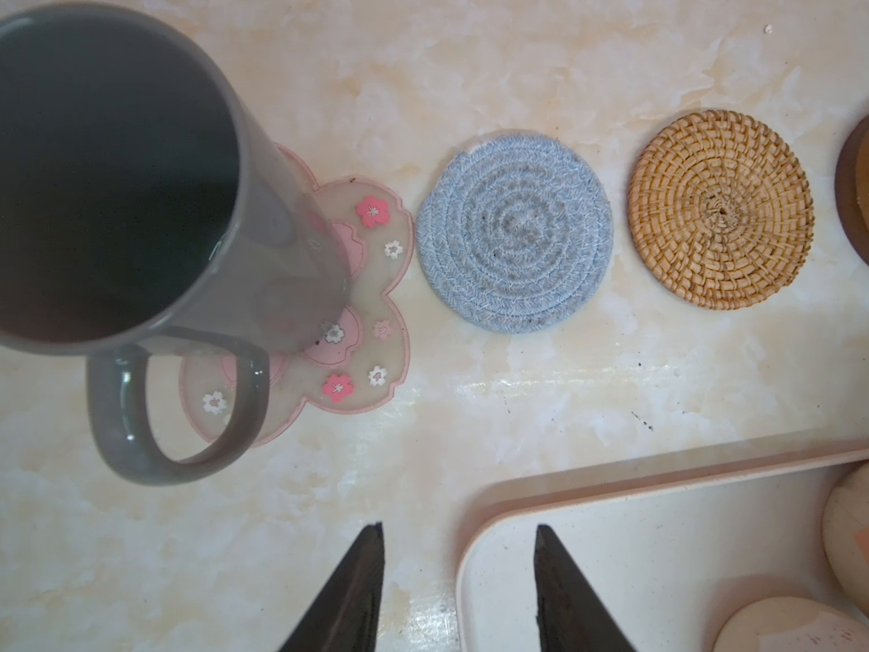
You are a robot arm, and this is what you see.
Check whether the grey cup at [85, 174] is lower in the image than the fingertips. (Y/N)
N
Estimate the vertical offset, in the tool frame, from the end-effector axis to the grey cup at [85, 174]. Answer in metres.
0.075 up
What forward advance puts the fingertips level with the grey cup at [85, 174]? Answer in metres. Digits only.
0.069
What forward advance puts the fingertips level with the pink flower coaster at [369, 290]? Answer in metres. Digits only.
0.129
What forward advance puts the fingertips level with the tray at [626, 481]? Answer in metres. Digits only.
0.083
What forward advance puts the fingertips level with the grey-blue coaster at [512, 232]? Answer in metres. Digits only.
0.144
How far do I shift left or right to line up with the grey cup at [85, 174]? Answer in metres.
0.123 to the left
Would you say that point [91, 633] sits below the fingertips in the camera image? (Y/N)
Y
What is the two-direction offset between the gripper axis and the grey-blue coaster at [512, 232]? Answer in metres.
0.029 to the right and 0.040 up
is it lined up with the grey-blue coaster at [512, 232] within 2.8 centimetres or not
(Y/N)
N
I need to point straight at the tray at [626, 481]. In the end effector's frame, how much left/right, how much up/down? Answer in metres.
0.090 to the right and 0.072 down
